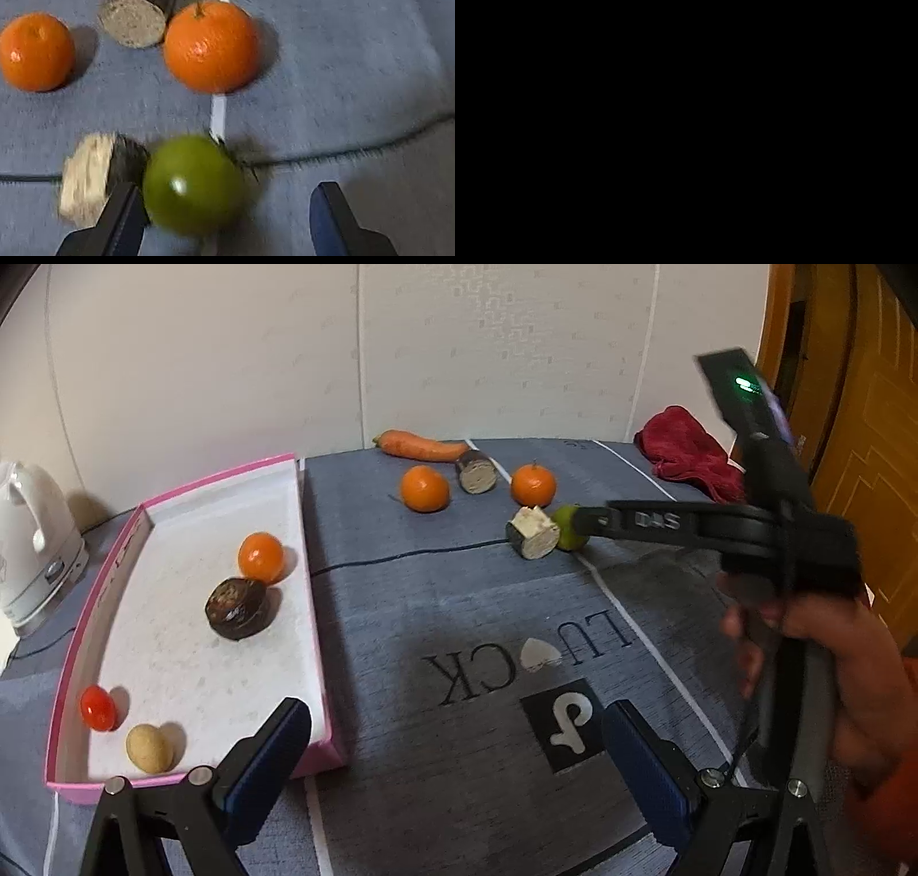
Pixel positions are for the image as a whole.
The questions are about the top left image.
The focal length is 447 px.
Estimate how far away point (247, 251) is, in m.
0.139
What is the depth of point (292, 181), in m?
0.154
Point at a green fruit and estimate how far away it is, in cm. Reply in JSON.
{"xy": [193, 184], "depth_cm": 13.1}
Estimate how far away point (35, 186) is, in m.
0.177
